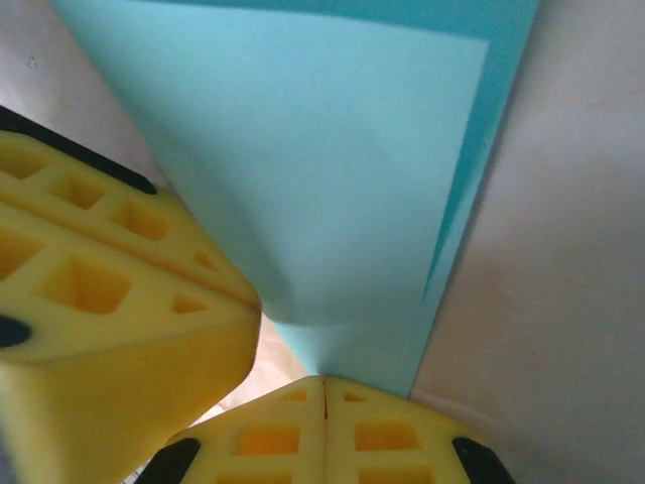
The picture puts the spot at x=411, y=311 at a depth of 7 cm.
The spot at x=325, y=161 appears at a camera distance of 7 cm.
The spot at x=595, y=378 has a depth from the camera of 6 cm.
Straight-line distance, the spot at x=325, y=161 to the spot at x=179, y=118: 3 cm.
The spot at x=10, y=133 sits 7 cm from the camera.
The distance between the camera and the spot at x=377, y=190 comes out to 6 cm.
